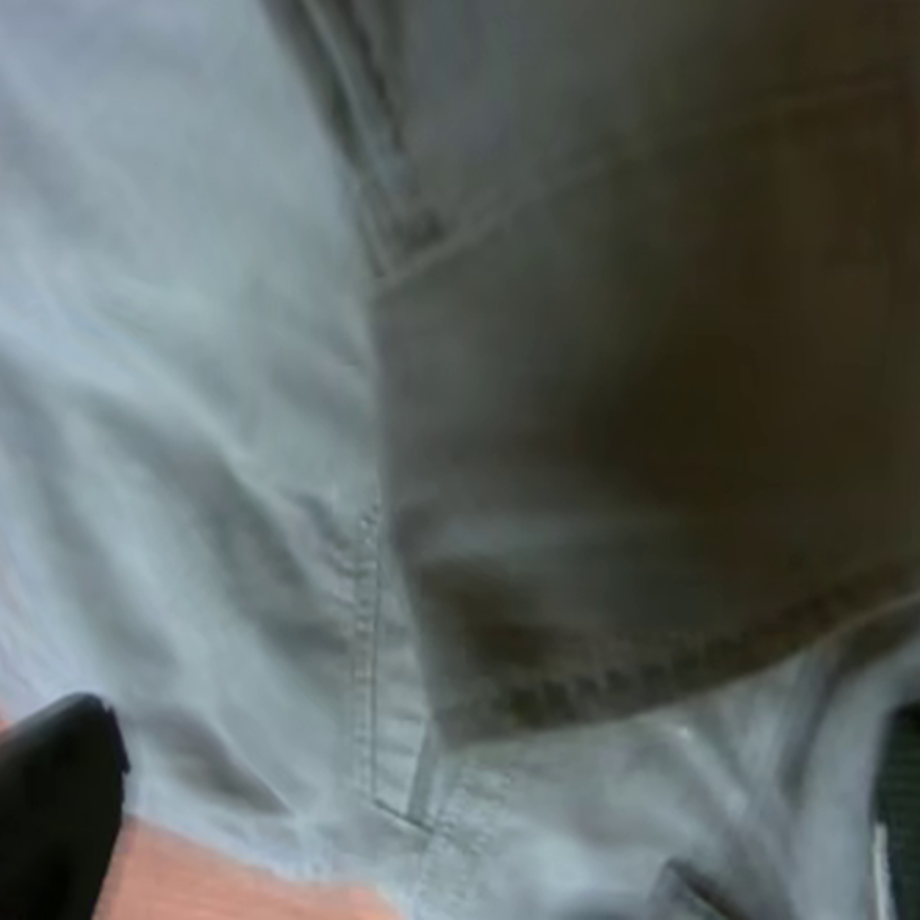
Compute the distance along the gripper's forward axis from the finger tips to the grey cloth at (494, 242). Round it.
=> Around 10 cm to go.
